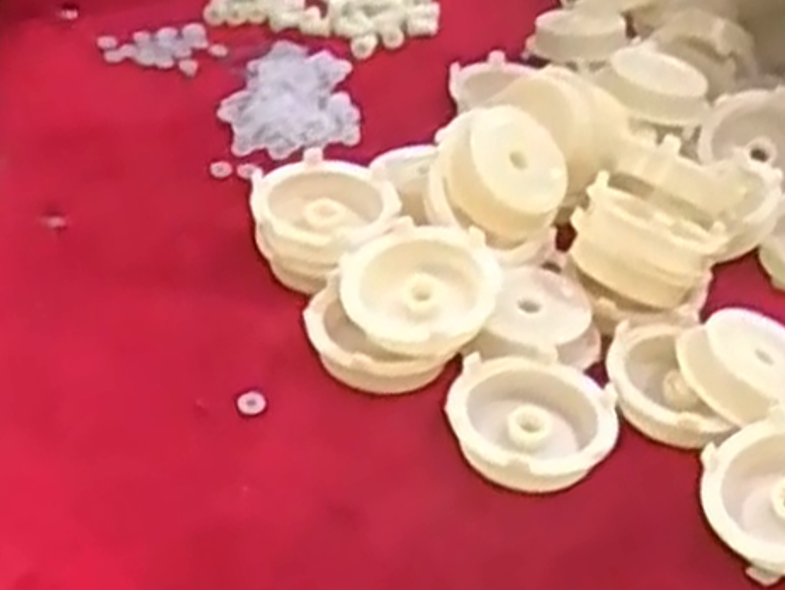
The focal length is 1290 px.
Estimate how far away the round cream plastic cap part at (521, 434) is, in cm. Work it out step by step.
Endpoints: (448, 423), (620, 424)
Actual size ≈ 6.1 cm
Size in pixels = √((620 - 448)² + (424 - 423)²) = 172 px
Distance from the camera = focal length · actual size / size in pixels = 1290 · 6.1 / 172 = 45.7 cm
